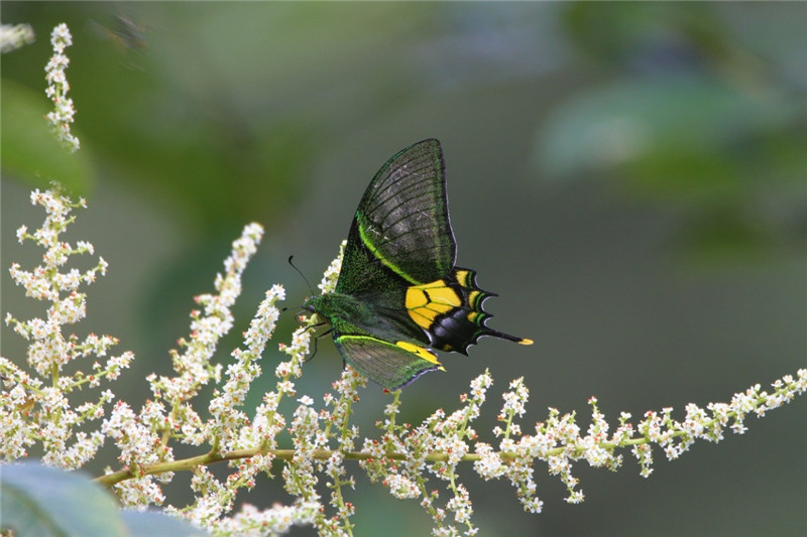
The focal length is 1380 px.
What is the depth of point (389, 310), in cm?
48.5
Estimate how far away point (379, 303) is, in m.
0.485
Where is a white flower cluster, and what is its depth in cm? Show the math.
Position in the image: (61, 89)
Edges: (56, 26), (65, 146)
Size in pixels = √((65 - 56)² + (146 - 26)²) = 120 px
Actual size ≈ 3.6 cm
Depth = focal length × actual size / size in pixels = 1380 × 3.6 / 120 = 41.4 cm
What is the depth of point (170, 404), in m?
0.442
